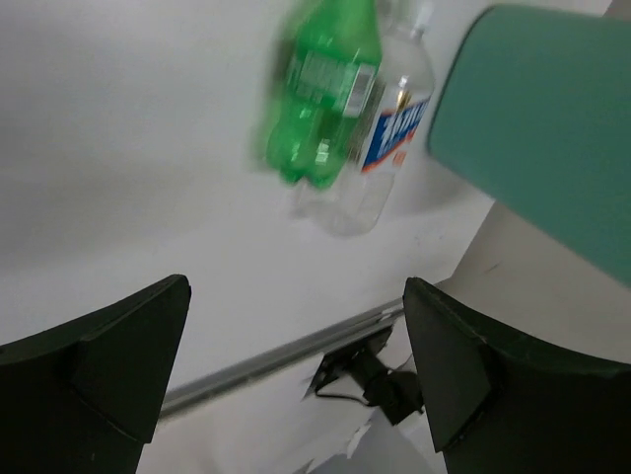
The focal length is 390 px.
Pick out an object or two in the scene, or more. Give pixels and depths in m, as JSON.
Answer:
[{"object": "bin", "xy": [541, 137], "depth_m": 0.352}, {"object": "green bottle", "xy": [320, 94], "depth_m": 0.264}]

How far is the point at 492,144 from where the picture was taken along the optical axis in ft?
1.288

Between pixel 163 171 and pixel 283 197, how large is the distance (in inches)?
4.82

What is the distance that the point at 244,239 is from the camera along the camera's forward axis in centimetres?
36.9

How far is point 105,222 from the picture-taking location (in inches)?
10.69

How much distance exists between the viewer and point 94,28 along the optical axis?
204mm

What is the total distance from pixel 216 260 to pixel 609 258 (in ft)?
1.170

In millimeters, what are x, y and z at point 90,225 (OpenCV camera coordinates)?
(-150, -10, 265)

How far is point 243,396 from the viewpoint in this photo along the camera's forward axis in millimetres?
542

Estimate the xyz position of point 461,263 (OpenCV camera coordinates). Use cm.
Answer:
(34.6, 5.0, 86.8)

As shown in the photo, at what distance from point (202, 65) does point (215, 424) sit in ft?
1.558

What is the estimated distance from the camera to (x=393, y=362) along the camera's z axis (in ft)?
3.073

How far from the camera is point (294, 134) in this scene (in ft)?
0.944

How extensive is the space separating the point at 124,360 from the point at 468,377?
3.37 inches

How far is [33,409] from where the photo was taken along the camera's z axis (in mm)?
68

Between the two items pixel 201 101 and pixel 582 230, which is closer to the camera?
pixel 201 101

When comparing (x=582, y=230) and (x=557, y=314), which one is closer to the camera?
(x=582, y=230)
